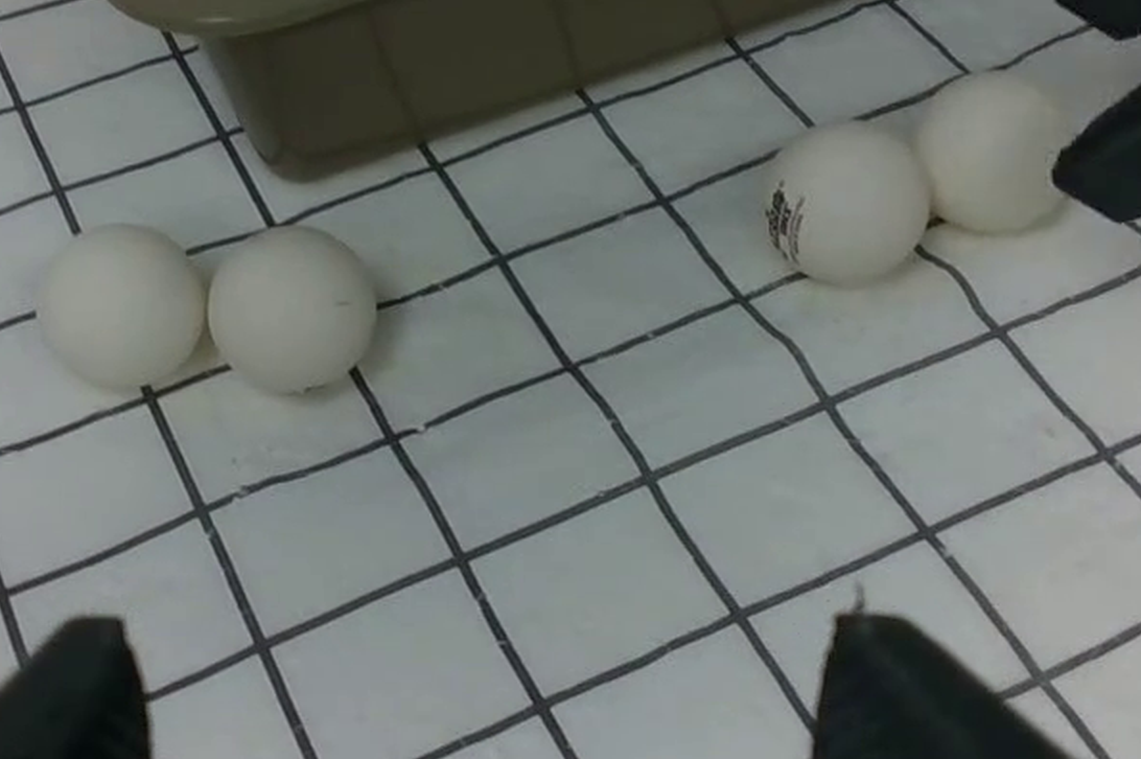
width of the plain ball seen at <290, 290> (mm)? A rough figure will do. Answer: Looks like 40 mm.
